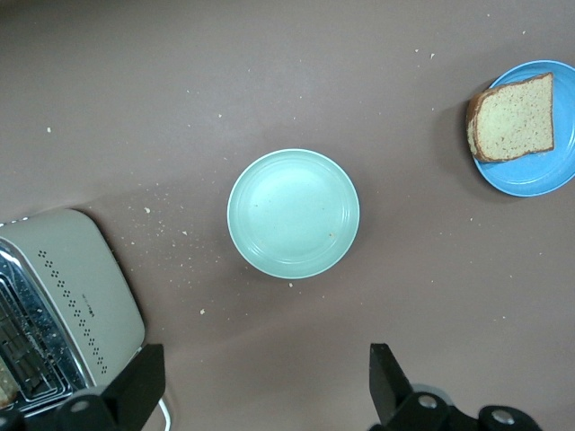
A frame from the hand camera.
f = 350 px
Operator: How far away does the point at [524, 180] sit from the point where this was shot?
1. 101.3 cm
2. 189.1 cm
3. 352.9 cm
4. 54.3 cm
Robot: 4. 54.3 cm
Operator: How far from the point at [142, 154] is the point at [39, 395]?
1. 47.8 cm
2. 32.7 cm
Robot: 2. 32.7 cm
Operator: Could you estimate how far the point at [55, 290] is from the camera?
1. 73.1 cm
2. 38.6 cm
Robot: 2. 38.6 cm
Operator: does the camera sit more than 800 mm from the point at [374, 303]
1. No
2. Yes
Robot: 1. No
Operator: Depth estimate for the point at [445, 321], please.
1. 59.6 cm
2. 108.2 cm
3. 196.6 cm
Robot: 1. 59.6 cm
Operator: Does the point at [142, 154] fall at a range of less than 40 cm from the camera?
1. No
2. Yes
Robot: 1. No
